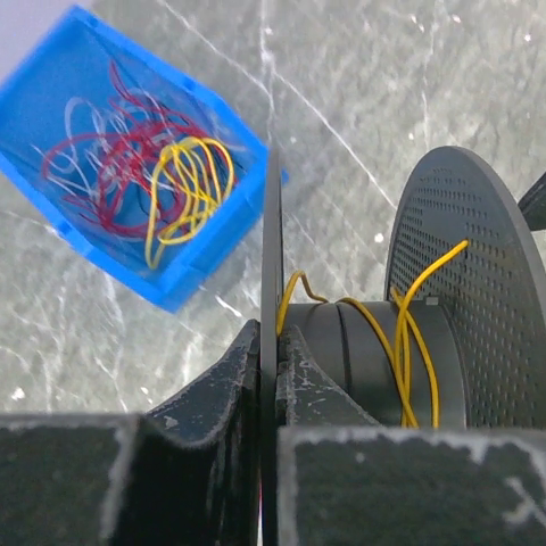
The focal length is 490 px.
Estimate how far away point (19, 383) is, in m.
0.463
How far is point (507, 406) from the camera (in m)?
0.131
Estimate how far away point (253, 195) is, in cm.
39.6
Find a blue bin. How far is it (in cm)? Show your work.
Pixel: (15, 127)
Edges: (24, 60), (230, 249)
Apparent size = √((230 - 24)² + (249 - 60)²) = 280 px
Real size ≈ 25.2 cm
Depth = focal length · real size / apparent size = 490 · 25.2 / 280 = 44.1 cm
